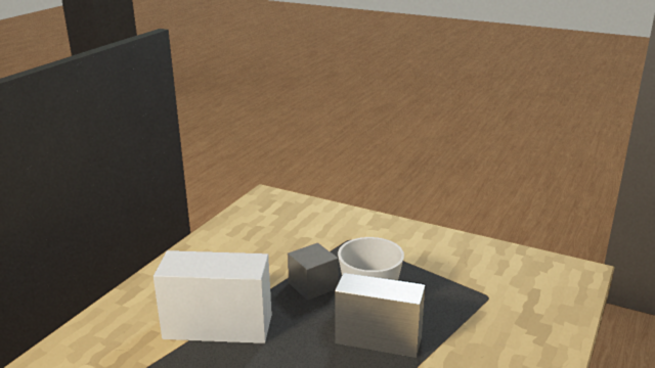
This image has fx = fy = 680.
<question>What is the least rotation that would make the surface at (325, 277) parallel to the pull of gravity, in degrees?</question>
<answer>Approximately 0°.</answer>
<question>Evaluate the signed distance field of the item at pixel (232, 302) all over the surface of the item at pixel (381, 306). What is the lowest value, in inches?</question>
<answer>Approximately 3.4 inches.</answer>
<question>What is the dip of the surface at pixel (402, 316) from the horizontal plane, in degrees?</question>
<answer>Approximately 90°.</answer>
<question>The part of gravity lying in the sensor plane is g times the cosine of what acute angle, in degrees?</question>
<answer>Approximately 26°.</answer>
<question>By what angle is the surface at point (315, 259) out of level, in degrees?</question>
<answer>Approximately 1°.</answer>
